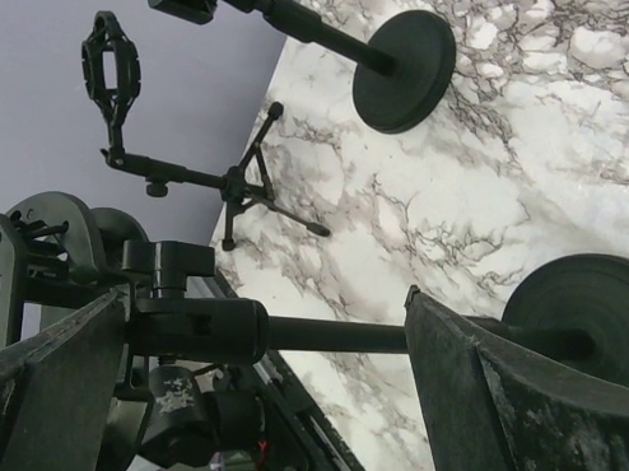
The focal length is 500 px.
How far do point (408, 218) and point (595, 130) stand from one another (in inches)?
6.10

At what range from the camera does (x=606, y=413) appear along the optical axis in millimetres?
60

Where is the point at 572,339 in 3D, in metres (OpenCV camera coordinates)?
(0.142, 0.057, 0.282)

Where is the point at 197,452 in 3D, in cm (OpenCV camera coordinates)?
(-11.2, 20.9, 47.2)

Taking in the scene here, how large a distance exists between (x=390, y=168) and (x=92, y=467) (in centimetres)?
38.0

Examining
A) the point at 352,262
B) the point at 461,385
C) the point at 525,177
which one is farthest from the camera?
the point at 352,262

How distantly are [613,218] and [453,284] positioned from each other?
0.387ft

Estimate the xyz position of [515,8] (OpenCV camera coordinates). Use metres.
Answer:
(0.150, -0.171, 0.382)

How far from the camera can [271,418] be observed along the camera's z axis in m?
0.528

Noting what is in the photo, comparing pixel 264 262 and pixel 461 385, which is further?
pixel 264 262

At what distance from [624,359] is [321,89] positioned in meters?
0.391

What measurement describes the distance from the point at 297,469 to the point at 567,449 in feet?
1.539

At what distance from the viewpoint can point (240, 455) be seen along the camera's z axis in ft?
1.874

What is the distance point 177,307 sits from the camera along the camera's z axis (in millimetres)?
141

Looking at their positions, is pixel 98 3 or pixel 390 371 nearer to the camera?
pixel 390 371

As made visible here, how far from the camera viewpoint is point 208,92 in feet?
2.135

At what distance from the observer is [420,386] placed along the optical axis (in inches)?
5.31

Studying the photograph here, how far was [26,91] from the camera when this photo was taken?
1.778ft

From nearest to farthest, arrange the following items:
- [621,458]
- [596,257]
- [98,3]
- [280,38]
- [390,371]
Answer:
[621,458], [596,257], [390,371], [98,3], [280,38]

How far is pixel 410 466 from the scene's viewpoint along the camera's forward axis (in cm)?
39.4

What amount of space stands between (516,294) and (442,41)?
0.709ft

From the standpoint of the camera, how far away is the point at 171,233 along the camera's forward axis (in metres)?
0.715

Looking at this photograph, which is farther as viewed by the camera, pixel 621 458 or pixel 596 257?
pixel 596 257
